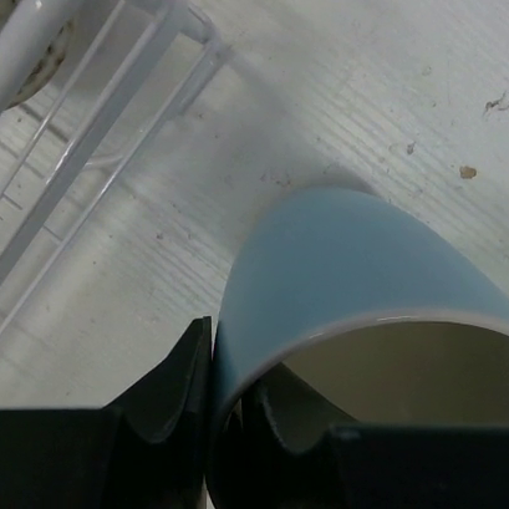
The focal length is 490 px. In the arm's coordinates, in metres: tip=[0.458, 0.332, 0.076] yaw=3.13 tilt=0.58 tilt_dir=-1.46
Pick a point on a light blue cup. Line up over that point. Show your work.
Light blue cup: at (345, 291)
Spot straight below the gripper: (228, 220)
Error right in the image ≈ 0.029 m
Error up in the image ≈ 0.019 m (measured in the arm's xy plane; from this camera angle, the point appears below the landing spot)
Image right, in the arm's axes = (cos(yaw), sin(yaw)) = (cos(3.13), sin(3.13)) = (-1.000, 0.012)
Image up, in the arm's axes = (-sin(yaw), cos(yaw)) = (-0.012, -1.000)
Move = error right × image right + error up × image up = 0.029 × (-1.000, 0.012) + 0.019 × (-0.012, -1.000) = (-0.029, -0.019) m
Target = tip + move = (0.458, 0.332) + (-0.029, -0.019) = (0.429, 0.313) m
Distance to move = √((-0.029)² + (-0.019)²) = 0.035 m
Lined up already (within 0.02 m)? 0.035 ≥ 0.02, so no
